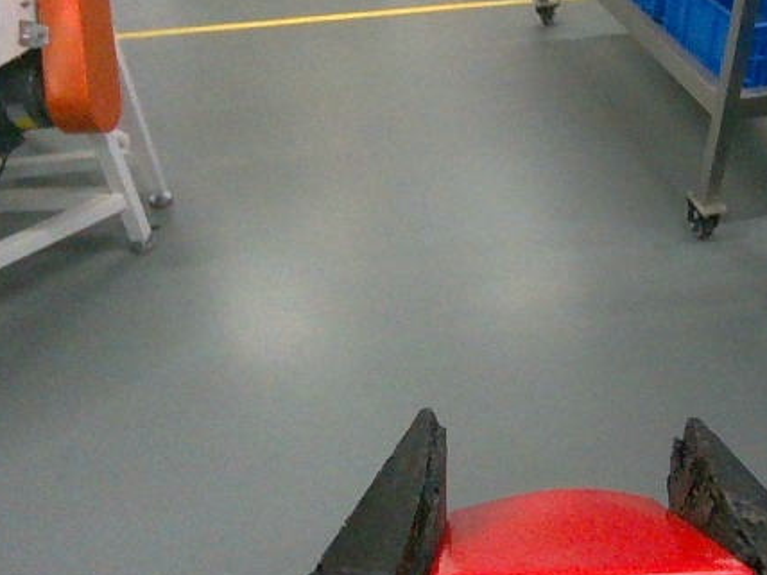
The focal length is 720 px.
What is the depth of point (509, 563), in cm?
7.2
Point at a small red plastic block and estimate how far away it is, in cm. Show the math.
Position in the image: (577, 557)
Edges: (438, 558), (733, 558)
Span in pixels = 733 - 438 = 295 px
Physical span ~ 3.0 cm
Distance = focal length * physical span / span in pixels = 720 * 3.0 / 295 = 7.3 cm
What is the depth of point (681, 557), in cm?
7.2
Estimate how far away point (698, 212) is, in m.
1.740
